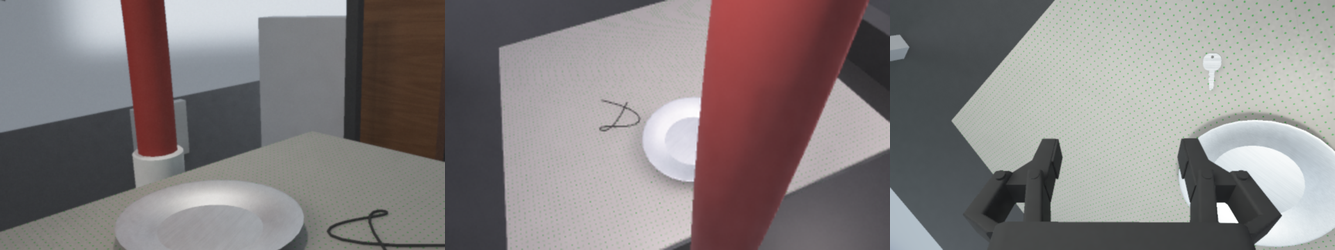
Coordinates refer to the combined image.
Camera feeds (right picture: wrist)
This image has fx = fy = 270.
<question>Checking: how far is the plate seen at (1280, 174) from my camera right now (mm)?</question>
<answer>Around 395 mm.</answer>
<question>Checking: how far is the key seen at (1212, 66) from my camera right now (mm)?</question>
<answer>Around 373 mm.</answer>
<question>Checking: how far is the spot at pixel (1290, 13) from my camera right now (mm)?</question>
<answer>Around 314 mm.</answer>
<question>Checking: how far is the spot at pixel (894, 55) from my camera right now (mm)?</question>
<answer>Around 2126 mm.</answer>
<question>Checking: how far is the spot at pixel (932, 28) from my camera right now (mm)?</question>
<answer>Around 1949 mm.</answer>
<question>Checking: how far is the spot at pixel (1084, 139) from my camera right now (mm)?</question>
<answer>Around 537 mm.</answer>
